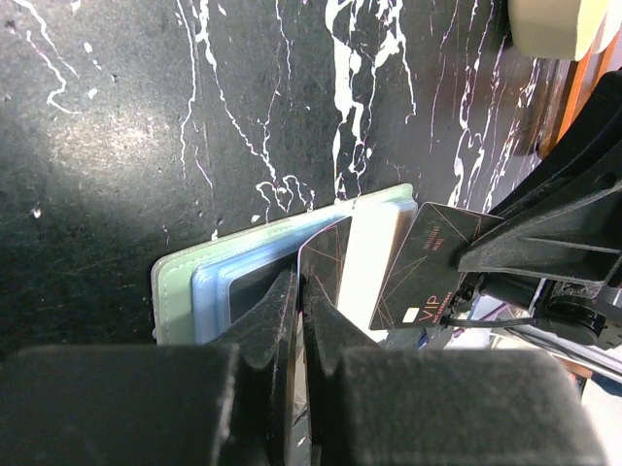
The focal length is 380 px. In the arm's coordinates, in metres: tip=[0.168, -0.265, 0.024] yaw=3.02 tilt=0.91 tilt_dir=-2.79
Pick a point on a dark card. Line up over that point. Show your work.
Dark card: at (424, 279)
Where the gripper would land: (276, 272)
Gap right in the picture ≈ 0.094 m
Gap up in the picture ≈ -0.041 m
Picture right, in the arm's axes = (cos(yaw), sin(yaw)) = (cos(3.02), sin(3.02)) = (-0.993, 0.121)
Picture up, in the arm's axes = (-sin(yaw), cos(yaw)) = (-0.121, -0.993)
Move = gap right · picture right + gap up · picture up = 0.094 · (-0.993, 0.121) + (-0.041) · (-0.121, -0.993) = (-0.088, 0.052) m
Target = tip + move = (0.168, -0.265) + (-0.088, 0.052) = (0.080, -0.213) m
Length of the move = √((-0.088)² + 0.052²) = 0.102 m
Lined up before moving (within 0.02 m)? 0.102 ≥ 0.02, so no
